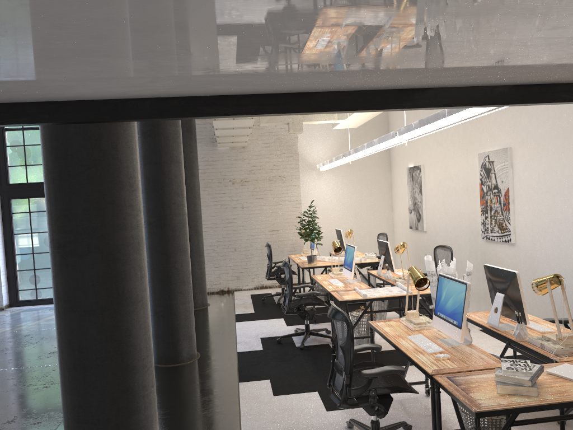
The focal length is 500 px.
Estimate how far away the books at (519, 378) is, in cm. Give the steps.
Endpoints: (495, 369), (541, 374)
Real span ≈ 26.1 cm
Span in pixels = √((541 - 495)² + (374 - 369)²) = 46 px
Distance from the camera = focal length × real span / span in pixels = 500 × 26.1 / 46 = 283.7 cm
